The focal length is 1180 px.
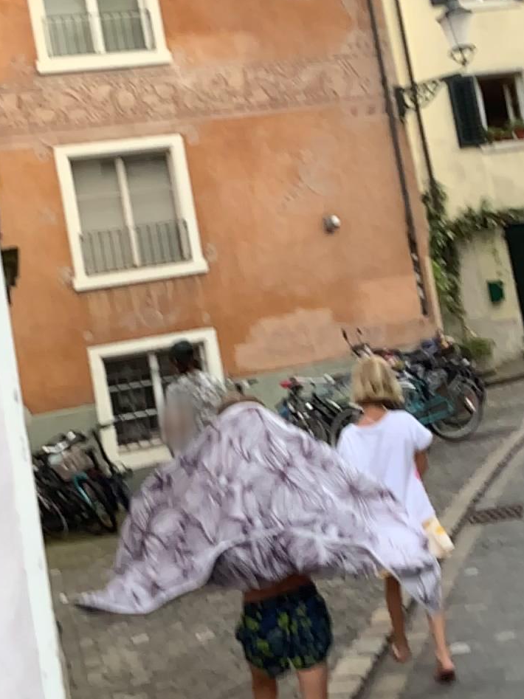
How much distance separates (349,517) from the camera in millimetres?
3271

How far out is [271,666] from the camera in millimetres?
3357

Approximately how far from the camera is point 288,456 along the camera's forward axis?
3.38m

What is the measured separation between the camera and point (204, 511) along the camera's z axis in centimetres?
329

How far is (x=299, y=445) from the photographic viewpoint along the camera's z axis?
3440mm
